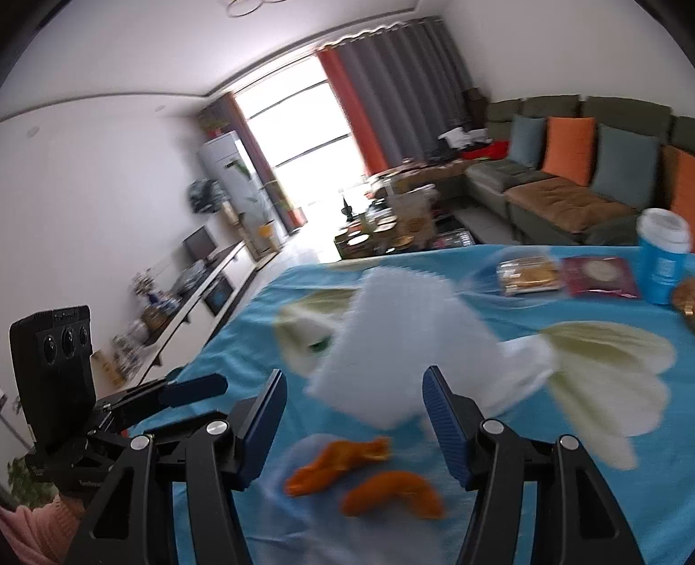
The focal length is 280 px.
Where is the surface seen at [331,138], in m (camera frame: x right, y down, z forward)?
(-0.217, -1.911, 3.315)

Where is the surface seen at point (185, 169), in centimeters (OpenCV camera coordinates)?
(-180.5, -130.1, 253.8)

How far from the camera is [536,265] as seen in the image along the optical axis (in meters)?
0.22

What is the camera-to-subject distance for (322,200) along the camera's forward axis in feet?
12.44

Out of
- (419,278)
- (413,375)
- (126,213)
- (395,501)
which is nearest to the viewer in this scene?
(395,501)

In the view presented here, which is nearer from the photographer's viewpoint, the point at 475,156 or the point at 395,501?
the point at 395,501

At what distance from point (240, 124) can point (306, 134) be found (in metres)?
0.88

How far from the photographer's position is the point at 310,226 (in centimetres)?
359.5

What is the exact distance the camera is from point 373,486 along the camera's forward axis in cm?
12.2

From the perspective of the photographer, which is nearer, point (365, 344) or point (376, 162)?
point (365, 344)

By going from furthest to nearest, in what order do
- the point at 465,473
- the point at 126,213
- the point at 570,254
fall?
1. the point at 126,213
2. the point at 570,254
3. the point at 465,473

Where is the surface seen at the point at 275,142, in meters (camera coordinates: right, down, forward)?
(-0.973, -1.914, 3.338)

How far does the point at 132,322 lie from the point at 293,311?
1869 mm

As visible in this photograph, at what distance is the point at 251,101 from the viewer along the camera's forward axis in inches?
116.73

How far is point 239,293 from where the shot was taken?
243.8 cm

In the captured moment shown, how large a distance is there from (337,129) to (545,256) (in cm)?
362.4

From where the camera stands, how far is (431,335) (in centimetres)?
16.6

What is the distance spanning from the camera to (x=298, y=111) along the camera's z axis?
10.220ft

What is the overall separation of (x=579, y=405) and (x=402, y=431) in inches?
4.70

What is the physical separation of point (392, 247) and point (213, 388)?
2.656 ft

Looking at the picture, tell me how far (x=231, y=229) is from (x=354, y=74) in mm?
2373

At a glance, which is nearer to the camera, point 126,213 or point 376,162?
point 126,213

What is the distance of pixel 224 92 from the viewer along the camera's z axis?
2648 millimetres
